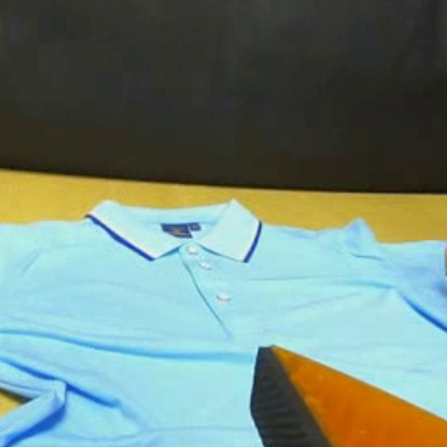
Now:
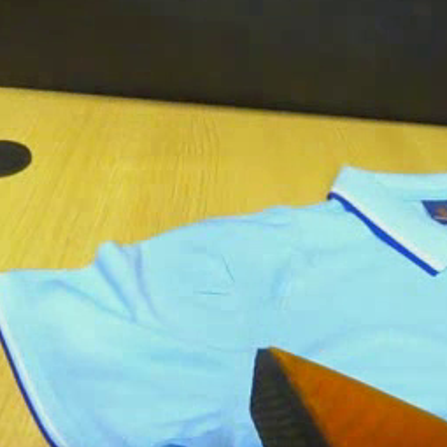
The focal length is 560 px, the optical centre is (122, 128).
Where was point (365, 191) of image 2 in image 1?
[115, 215]
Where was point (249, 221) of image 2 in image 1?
[20, 228]
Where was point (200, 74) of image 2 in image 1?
[10, 143]
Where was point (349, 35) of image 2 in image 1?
[120, 111]
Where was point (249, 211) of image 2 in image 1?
[23, 223]
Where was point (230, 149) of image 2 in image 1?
[24, 192]
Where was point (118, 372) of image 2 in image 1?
out of view
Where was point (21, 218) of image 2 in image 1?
out of view
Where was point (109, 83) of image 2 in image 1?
out of view
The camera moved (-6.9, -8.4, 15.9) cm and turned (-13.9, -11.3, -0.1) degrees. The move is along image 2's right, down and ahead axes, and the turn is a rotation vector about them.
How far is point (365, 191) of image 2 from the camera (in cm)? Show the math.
Same point in image 1: (115, 215)
Lens distortion: too large to triangulate
Estimated depth ≈ 35.3 cm
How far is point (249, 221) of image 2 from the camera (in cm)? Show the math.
Same point in image 1: (20, 228)
Lens distortion: too large to triangulate
Estimated depth ≈ 32.7 cm
